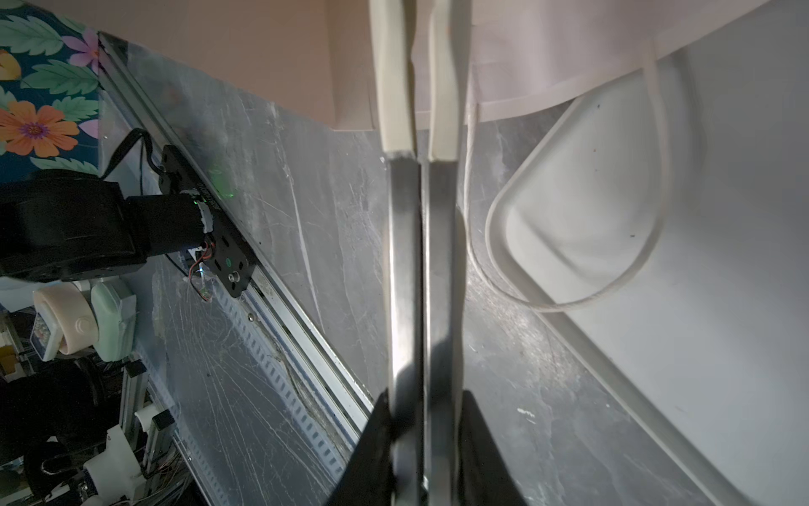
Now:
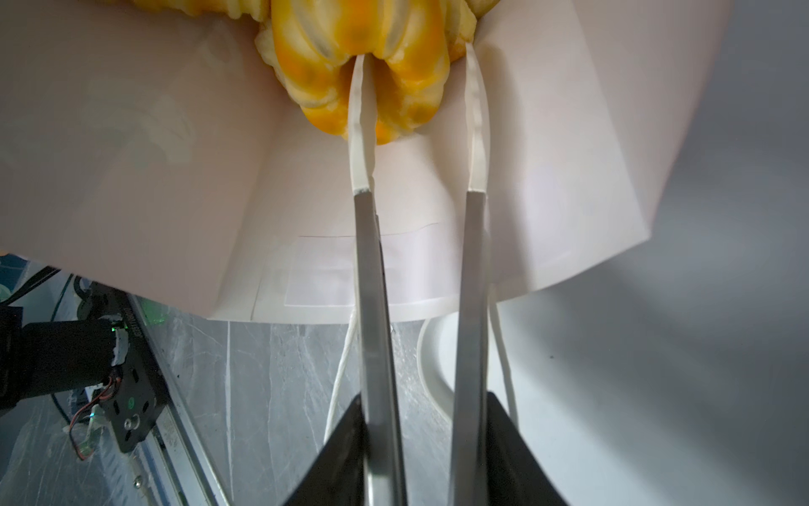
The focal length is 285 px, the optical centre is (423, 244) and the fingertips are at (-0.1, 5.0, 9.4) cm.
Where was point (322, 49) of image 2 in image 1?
out of view
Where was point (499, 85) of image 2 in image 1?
out of view
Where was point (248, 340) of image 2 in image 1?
[315, 213]
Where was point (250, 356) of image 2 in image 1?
[319, 227]
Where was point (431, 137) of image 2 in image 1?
out of view
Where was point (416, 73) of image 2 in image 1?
out of view
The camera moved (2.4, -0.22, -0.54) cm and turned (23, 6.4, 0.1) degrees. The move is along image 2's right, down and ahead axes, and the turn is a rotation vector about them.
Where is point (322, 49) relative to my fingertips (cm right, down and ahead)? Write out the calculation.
In image 1: out of view, so can't triangulate
Depth by eye ≈ 10.7 cm
Right of the camera ≈ -3.8 cm
Down from the camera ≈ -6.9 cm
Offset = (right, down, depth) − fingertips = (-3.8, -6.9, 10.7) − (-0.1, 5.0, 9.4) = (-3.7, -11.9, 1.3) cm
If I closed now, would that point be between the fingertips? no
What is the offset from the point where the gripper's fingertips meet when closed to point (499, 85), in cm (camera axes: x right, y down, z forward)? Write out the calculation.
In image 1: out of view, so can't triangulate
Depth by eye ≈ 12.3 cm
Right of the camera ≈ 3.3 cm
Down from the camera ≈ -6.4 cm
Offset = (right, down, depth) − fingertips = (3.3, -6.4, 12.3) − (-0.1, 5.0, 9.4) = (3.4, -11.4, 2.9) cm
If I closed now, would that point be between the fingertips? no
